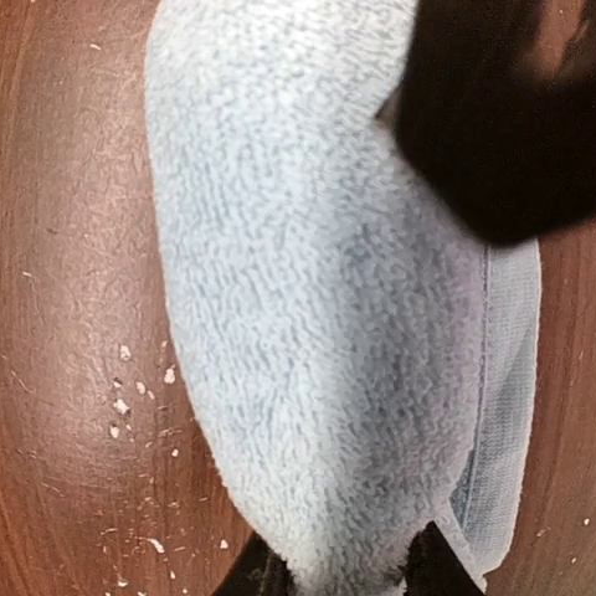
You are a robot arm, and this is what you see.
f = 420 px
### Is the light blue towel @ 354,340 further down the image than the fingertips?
No.

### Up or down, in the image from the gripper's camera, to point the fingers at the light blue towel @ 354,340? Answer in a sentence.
To line up on the light blue towel @ 354,340, the camera view shows the gripper should go up.

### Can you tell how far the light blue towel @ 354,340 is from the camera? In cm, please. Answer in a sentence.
Measured from the camera, the light blue towel @ 354,340 is 5.8 cm away.

